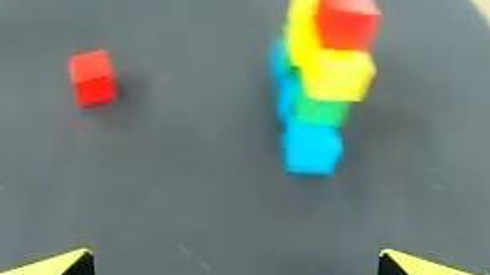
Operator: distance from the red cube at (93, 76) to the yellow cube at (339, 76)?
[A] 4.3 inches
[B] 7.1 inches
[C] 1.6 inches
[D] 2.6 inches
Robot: [B] 7.1 inches
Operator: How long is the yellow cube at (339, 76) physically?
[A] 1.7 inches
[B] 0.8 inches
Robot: [A] 1.7 inches
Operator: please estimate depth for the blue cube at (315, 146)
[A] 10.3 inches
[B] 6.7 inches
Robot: [A] 10.3 inches
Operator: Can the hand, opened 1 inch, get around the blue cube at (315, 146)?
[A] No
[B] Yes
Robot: [A] No
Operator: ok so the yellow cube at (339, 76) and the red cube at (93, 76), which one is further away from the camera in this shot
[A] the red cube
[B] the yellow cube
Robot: [A] the red cube
